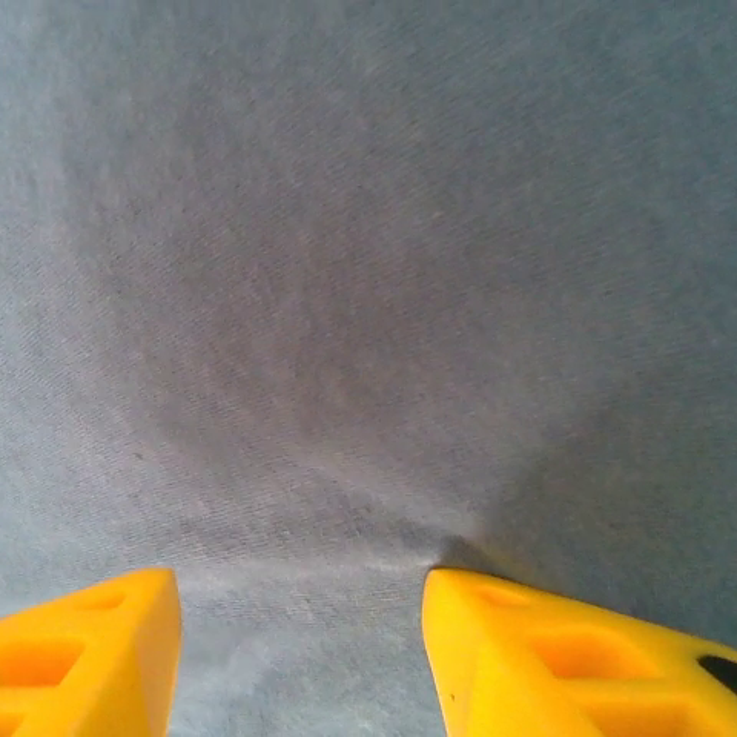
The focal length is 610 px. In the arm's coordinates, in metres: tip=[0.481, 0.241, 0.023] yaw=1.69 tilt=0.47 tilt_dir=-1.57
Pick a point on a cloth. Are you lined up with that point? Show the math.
Cloth: at (301, 307)
Where the gripper would land: (324, 567)
Error right in the image: about -0.003 m
Error up in the image: about 0.045 m
Image right, in the arm's axes = (cos(yaw), sin(yaw)) = (cos(1.69), sin(1.69)) = (-0.119, 0.993)
Image up, in the arm's axes = (-sin(yaw), cos(yaw)) = (-0.993, -0.119)
Move = error right * image right + error up * image up = -0.003 * (-0.119, 0.993) + 0.045 * (-0.993, -0.119) = (-0.044, -0.008) m
New position = tip + move = (0.481, 0.241) + (-0.044, -0.008) = (0.437, 0.233) m
Distance to move = sqrt((-0.044)^2 + (-0.008)^2) = 0.045 m
Lined up (within 0.02 m)? 0.045 >= 0.02, so no
